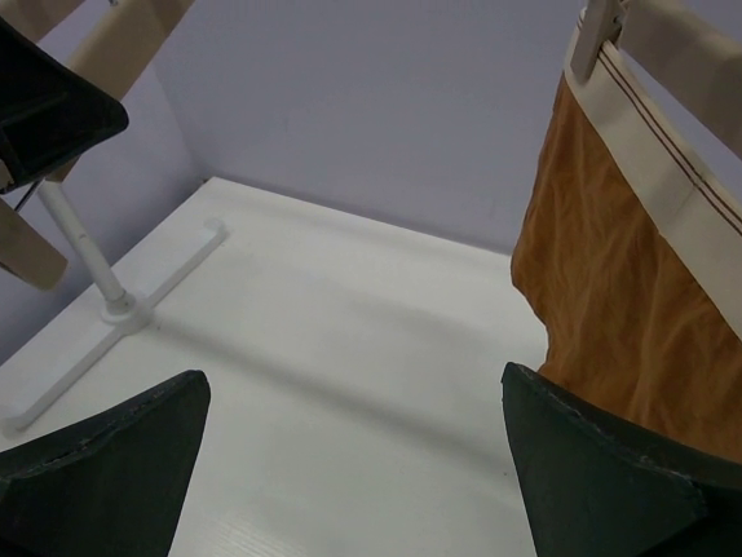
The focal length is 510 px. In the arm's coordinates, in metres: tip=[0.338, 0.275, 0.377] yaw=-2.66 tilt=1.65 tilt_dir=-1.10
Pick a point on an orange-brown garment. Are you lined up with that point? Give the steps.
Orange-brown garment: at (685, 361)
Where the gripper would land if it went straight down: below the image
Error right in the image: about 0.130 m
Error up in the image: about 0.042 m
Image right, in the arm's axes = (cos(yaw), sin(yaw)) = (cos(-2.66), sin(-2.66)) = (-0.886, -0.463)
Image up, in the arm's axes = (-sin(yaw), cos(yaw)) = (0.463, -0.886)
Move = error right * image right + error up * image up = 0.130 * (-0.886, -0.463) + 0.042 * (0.463, -0.886) = (-0.096, -0.097) m
Goal = tip + move = (0.338, 0.275) + (-0.096, -0.097) = (0.242, 0.178) m
Distance to move = sqrt((-0.096)^2 + (-0.097)^2) = 0.136 m
Lined up (within 0.02 m)? 0.136 >= 0.02, so no
